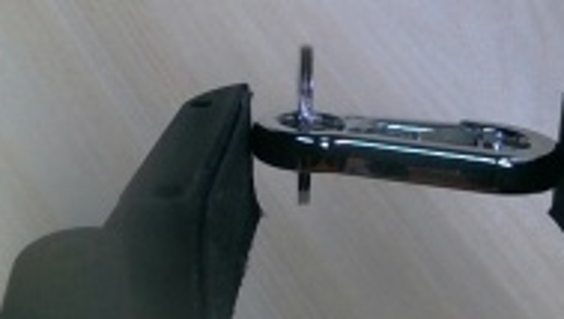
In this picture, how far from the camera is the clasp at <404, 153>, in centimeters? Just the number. 9.3
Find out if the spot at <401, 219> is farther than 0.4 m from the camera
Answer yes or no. No.
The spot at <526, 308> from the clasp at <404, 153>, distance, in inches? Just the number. 4.7
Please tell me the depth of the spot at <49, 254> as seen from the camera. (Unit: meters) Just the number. 0.071
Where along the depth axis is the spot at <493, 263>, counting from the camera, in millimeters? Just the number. 190
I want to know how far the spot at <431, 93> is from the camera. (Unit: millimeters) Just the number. 189
